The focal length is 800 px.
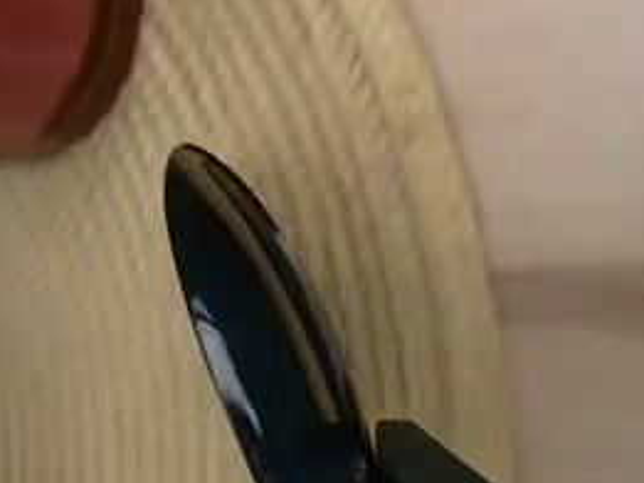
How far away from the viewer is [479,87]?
0.436 feet

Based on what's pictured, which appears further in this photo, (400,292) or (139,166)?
(139,166)

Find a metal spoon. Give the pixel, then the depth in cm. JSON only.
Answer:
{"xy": [245, 326], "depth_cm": 10.6}

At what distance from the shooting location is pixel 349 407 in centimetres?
10.1

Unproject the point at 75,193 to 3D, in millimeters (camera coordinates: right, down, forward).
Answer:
(-52, -10, 167)

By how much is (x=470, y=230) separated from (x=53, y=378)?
3.73 inches

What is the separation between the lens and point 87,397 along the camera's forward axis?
16.5 centimetres

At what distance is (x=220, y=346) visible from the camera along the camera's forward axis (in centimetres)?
10.8

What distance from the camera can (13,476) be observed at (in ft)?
0.569

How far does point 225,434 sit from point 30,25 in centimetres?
8.1

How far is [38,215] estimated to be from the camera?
171 millimetres

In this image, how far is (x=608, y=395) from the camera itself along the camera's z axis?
12.3 cm

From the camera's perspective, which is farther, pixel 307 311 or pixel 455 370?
pixel 455 370

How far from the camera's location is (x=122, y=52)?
16.1 centimetres

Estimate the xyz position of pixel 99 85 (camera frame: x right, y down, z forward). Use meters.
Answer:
(-0.044, -0.031, 0.161)

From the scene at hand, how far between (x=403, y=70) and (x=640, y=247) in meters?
0.048

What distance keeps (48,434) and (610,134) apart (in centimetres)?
12.7

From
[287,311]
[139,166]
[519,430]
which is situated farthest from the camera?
[139,166]
